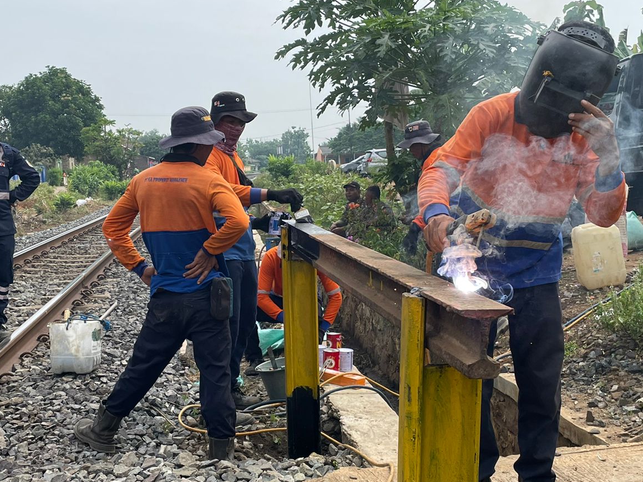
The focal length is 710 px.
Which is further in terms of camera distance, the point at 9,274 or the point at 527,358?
the point at 9,274

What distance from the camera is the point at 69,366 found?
5576 mm

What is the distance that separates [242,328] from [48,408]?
1485 mm

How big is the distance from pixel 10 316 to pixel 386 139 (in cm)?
584

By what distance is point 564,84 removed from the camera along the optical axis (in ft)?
8.82

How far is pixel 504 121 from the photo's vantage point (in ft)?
9.57

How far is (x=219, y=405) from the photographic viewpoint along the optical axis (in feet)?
13.2

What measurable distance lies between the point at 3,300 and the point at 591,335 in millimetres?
5366

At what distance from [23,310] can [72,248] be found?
610 cm

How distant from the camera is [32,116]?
2558 inches

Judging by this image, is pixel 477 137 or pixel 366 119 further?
pixel 366 119

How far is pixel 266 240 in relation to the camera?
502 inches

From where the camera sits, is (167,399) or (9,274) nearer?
(167,399)

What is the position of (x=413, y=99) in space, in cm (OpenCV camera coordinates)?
(121, -187, 942)

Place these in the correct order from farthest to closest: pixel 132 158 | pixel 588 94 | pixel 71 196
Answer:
pixel 132 158 > pixel 71 196 > pixel 588 94

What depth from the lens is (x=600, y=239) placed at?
23.4 feet

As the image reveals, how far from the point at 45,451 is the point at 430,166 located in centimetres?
285

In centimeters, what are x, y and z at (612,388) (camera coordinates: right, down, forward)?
(220, 112, 541)

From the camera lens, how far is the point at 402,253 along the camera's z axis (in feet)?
27.5

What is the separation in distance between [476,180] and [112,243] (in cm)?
239

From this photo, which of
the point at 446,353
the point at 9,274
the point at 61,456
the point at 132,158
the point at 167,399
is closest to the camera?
the point at 446,353

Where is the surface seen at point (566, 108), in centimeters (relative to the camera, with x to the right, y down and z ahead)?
(91, -49, 270)

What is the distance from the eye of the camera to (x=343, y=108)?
9.86 meters
